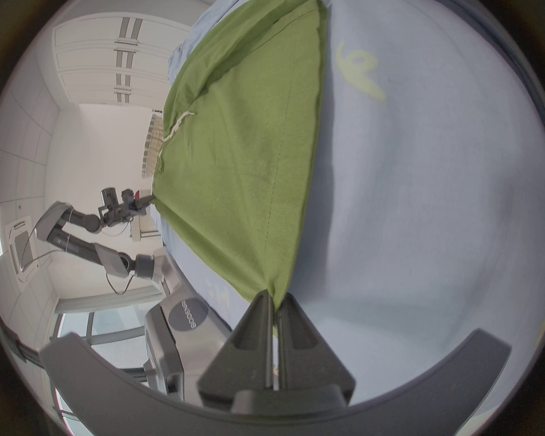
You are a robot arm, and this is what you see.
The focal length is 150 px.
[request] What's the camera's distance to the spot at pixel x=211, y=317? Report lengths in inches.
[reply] 8.6
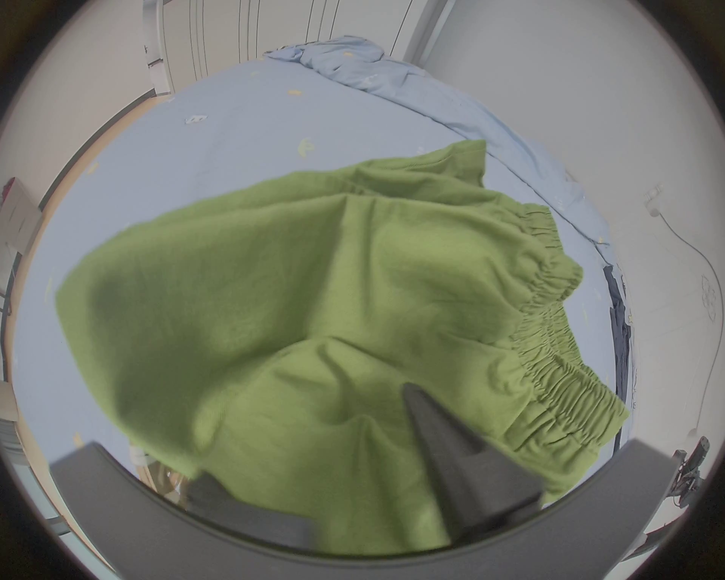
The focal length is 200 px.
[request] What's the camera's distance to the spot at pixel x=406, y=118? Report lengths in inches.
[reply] 12.1
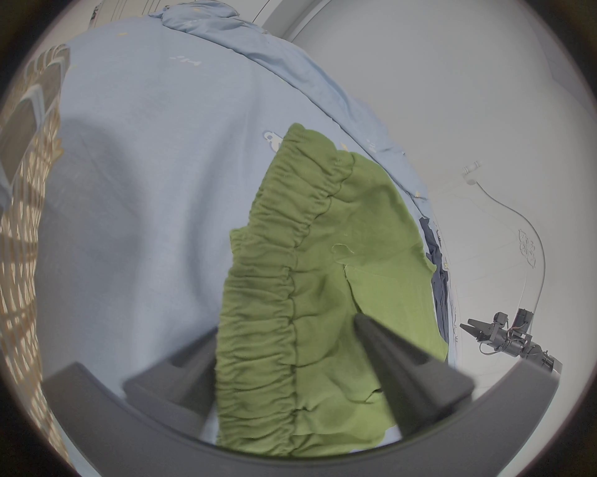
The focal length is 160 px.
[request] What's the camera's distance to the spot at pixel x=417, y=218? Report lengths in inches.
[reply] 22.8
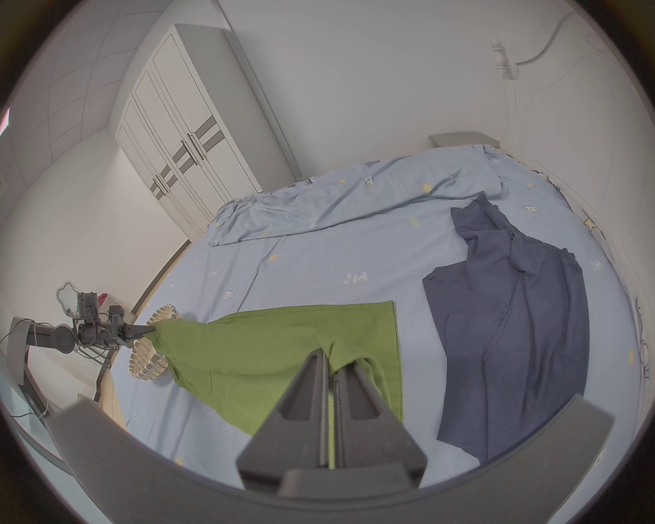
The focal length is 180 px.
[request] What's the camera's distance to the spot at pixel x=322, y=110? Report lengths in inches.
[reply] 43.1
